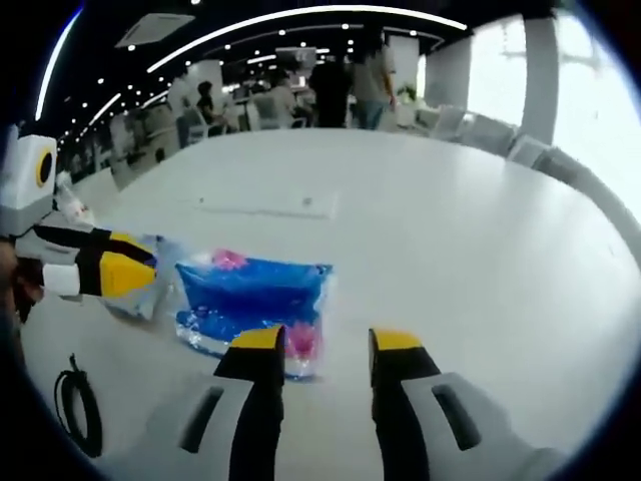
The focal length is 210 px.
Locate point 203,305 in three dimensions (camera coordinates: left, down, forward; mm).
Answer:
(103, 58, 152)

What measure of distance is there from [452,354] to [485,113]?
388.2 centimetres

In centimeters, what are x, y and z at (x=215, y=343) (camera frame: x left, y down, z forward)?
(8.7, 8.6, 13.8)

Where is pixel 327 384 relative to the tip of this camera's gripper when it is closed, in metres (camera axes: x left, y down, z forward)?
(0.010, 0.047, -0.006)

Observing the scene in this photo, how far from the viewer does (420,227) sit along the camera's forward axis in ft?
0.83

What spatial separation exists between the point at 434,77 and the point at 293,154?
5.68 m

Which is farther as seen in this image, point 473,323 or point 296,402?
point 473,323

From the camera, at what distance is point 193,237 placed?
249 millimetres

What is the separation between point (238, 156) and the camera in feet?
1.69

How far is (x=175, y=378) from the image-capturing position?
0.11 m

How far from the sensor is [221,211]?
296 mm

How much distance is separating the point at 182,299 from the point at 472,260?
320 millimetres

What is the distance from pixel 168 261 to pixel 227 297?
0.458 ft

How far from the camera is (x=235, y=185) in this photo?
0.36 meters

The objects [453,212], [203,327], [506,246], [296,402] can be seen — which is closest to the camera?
[296,402]

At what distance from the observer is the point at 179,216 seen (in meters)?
0.29

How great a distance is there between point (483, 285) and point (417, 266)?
8.1cm

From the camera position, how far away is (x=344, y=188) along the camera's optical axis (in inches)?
13.25

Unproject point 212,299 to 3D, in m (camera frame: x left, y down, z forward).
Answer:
(0.091, 0.051, 0.151)

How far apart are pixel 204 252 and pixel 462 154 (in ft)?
2.39

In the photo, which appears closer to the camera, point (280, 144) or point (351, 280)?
point (351, 280)

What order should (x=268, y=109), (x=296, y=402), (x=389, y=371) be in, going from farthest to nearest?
(x=268, y=109)
(x=296, y=402)
(x=389, y=371)

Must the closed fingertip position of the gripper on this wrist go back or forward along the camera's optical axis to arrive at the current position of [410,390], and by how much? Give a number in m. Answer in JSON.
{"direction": "back", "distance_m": 0.075}

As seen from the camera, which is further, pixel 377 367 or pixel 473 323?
pixel 473 323

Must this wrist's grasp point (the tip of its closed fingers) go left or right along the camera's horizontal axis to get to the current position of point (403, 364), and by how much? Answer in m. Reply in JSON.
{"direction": "right", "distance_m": 0.020}

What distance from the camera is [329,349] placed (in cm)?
14.2

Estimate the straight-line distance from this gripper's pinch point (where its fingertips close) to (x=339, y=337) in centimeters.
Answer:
3.2
